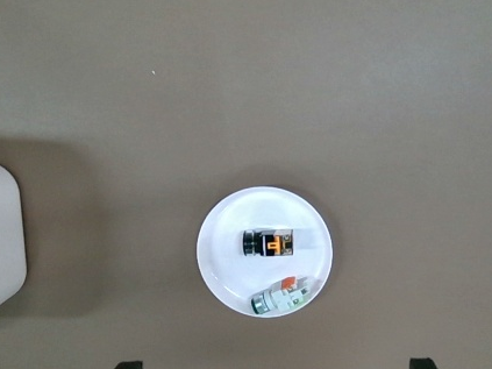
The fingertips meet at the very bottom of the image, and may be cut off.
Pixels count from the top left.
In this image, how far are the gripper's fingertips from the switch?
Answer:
Close to 43.0 centimetres.
